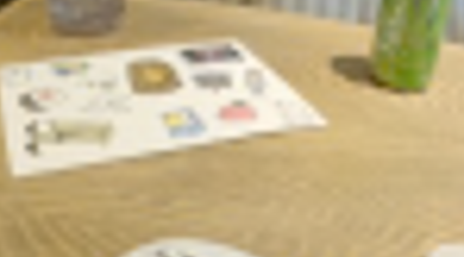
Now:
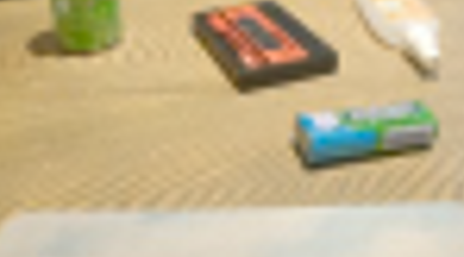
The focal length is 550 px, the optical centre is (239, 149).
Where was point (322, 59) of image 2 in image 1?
out of view
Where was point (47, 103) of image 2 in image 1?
[394, 134]
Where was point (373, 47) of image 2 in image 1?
out of view
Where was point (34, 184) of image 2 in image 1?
[432, 216]
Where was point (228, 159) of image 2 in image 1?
out of view
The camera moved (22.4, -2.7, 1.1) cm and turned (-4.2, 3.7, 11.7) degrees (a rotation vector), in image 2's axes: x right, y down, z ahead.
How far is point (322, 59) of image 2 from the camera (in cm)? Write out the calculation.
In image 1: out of view, so can't triangulate
Depth by eye ≈ 40.4 cm
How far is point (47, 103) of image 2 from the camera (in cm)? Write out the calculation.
In image 1: (394, 134)
Lens distortion: too large to triangulate
Depth by eye ≈ 38.8 cm
